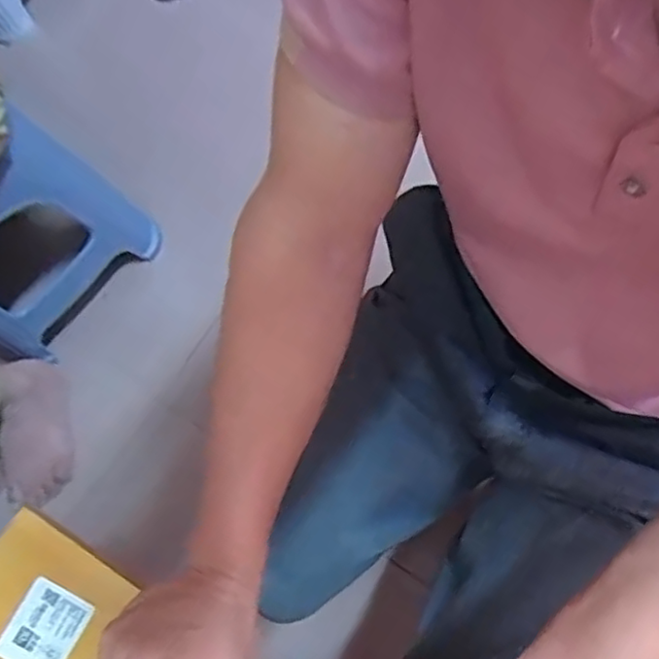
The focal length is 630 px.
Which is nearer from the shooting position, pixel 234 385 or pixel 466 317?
pixel 234 385

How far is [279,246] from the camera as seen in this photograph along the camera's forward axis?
0.39 meters

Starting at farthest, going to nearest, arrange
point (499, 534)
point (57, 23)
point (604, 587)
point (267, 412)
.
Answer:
point (57, 23), point (499, 534), point (267, 412), point (604, 587)

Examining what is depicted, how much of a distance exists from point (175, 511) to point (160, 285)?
612 mm

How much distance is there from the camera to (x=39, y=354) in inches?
41.56

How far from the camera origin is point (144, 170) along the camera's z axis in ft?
4.93

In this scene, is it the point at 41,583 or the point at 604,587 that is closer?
the point at 604,587

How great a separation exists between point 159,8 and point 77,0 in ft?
0.57

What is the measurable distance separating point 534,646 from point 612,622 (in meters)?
0.05

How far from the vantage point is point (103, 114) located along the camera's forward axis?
1.44 metres

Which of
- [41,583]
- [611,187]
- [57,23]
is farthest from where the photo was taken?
[57,23]

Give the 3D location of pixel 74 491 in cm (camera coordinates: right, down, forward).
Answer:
(-37.4, 24.8, 98.9)

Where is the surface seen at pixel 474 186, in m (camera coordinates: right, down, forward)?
(0.085, -0.080, 0.371)

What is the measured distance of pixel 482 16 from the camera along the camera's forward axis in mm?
277

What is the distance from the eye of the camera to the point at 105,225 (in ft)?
3.50

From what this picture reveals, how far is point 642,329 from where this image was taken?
0.34 m

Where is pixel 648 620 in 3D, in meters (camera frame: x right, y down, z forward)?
(0.179, 0.163, 0.312)

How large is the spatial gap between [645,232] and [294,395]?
230mm

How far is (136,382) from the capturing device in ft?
4.54

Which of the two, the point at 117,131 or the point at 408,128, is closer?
the point at 408,128

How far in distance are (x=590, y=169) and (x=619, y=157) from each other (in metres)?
0.02

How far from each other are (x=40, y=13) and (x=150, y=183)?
0.33 metres

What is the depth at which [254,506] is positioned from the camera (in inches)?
16.28
